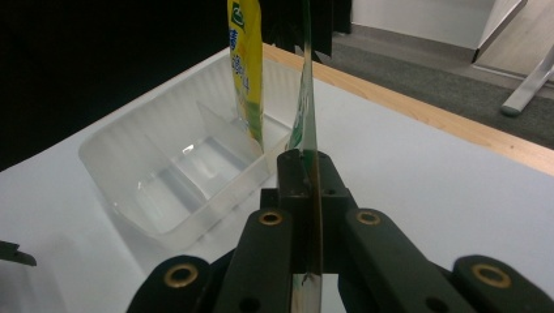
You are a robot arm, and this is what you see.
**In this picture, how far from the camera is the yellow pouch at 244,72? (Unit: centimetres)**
26.8

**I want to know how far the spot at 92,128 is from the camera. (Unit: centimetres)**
48.4

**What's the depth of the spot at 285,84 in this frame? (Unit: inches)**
14.0

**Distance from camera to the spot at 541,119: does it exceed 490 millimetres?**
Yes.

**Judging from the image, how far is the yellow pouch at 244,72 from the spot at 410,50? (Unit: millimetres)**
1700

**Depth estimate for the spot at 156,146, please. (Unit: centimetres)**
36.0

